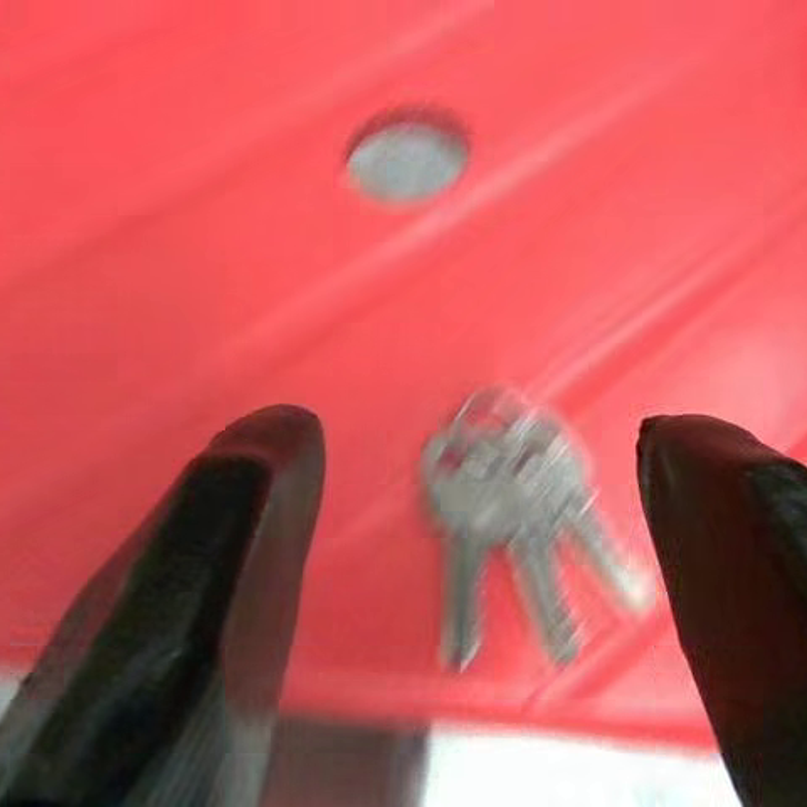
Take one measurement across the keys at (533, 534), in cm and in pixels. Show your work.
Actual size ≈ 5.5 cm
Edges: (517, 397), (549, 659)
Size in the image = sqrt((549 - 517)^2 + (659 - 397)^2) = 264 px
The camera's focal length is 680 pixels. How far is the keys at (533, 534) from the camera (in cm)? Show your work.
Depth = focal length * actual size / size in the image = 680 * 5.5 / 264 = 14.2 cm
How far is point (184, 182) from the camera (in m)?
0.169
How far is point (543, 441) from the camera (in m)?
0.150
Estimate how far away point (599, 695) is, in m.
0.134
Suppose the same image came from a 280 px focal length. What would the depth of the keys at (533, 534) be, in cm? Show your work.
Depth = focal length * actual size / size in the image = 280 * 5.5 / 264 = 5.8 cm
